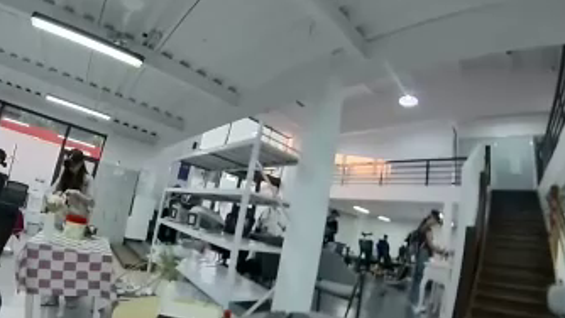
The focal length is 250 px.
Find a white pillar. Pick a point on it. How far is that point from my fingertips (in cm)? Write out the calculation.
Where the fingertips would meet: at (298, 302), depth ≈ 11.0 cm
White pillar: at (310, 203), depth ≈ 205.5 cm
Ahead = object depth - fingertip depth = 205.5 - 11.0 = 194.5 cm
Right of the fingertips ≈ 22.8 cm
Down from the fingertips ≈ 9.4 cm
Straight-line distance = sqrt(ahead^2 + right^2 + down^2) = sqrt(194.5^2 + 22.8^2 + 9.4^2) = 196.1 cm
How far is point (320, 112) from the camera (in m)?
2.185
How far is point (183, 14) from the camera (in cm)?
199.9
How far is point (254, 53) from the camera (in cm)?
249.0
